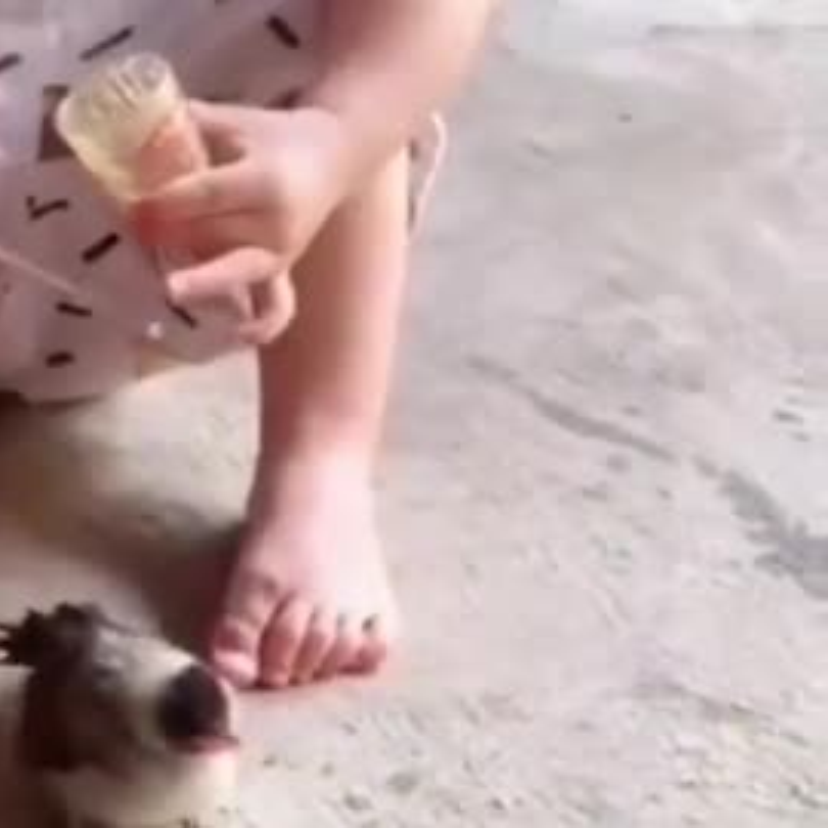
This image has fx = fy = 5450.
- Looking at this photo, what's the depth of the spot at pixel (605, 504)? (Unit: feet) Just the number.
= 6.1
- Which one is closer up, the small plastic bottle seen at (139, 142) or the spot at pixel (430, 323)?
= small plastic bottle seen at (139, 142)
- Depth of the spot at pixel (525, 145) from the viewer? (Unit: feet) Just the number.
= 6.9
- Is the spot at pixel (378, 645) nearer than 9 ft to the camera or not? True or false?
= True
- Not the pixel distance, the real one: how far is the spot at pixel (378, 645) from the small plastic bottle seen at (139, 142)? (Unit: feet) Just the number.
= 0.6
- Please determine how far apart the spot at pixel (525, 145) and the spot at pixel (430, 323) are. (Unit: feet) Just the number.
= 0.5
